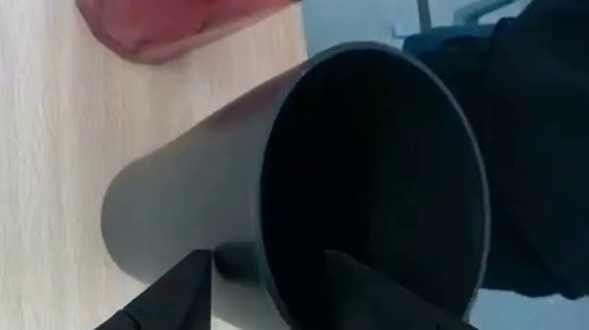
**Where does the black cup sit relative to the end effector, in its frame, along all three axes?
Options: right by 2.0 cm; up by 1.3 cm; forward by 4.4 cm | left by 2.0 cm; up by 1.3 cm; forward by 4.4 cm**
right by 2.0 cm; up by 1.3 cm; forward by 4.4 cm

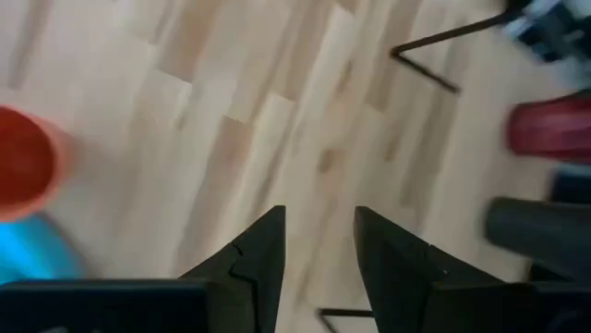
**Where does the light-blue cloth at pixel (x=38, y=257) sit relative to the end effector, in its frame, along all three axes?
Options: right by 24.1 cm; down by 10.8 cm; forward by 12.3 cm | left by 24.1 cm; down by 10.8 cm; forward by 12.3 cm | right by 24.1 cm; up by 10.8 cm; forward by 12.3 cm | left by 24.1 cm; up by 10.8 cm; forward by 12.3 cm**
left by 24.1 cm; down by 10.8 cm; forward by 12.3 cm

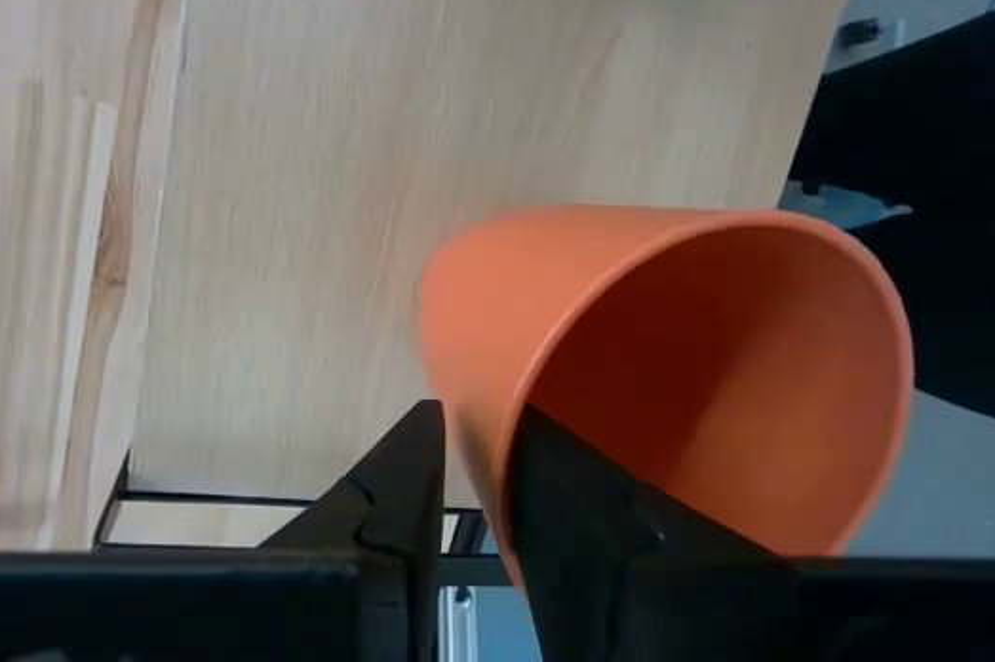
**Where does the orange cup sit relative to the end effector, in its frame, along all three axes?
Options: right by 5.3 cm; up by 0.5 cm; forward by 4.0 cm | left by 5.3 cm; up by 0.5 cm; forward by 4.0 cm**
right by 5.3 cm; up by 0.5 cm; forward by 4.0 cm

